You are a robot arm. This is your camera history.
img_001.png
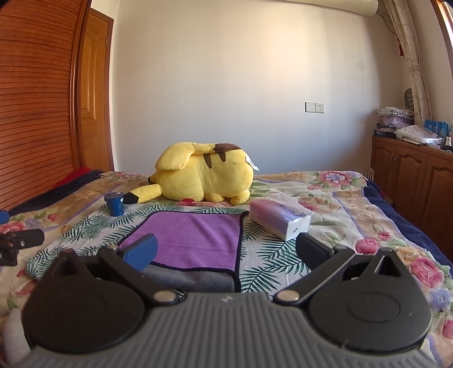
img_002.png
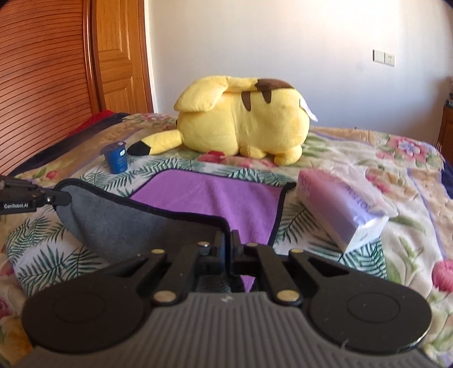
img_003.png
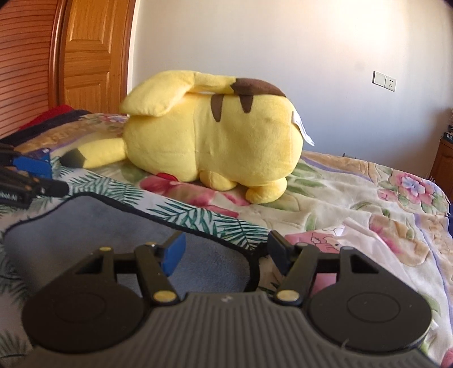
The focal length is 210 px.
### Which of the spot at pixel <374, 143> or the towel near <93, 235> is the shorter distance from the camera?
The towel near <93, 235> sits closer.

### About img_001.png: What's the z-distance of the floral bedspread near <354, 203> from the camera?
Around 69 cm.

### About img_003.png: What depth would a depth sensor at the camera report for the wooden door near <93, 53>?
The depth is 103 cm.

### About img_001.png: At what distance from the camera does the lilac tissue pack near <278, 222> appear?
It's about 48 cm away.

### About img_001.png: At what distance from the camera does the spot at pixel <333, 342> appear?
4 cm.

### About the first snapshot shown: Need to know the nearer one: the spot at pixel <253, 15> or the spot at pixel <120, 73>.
The closer one is the spot at pixel <253, 15>.

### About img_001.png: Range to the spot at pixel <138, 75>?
I'd say 162 cm.

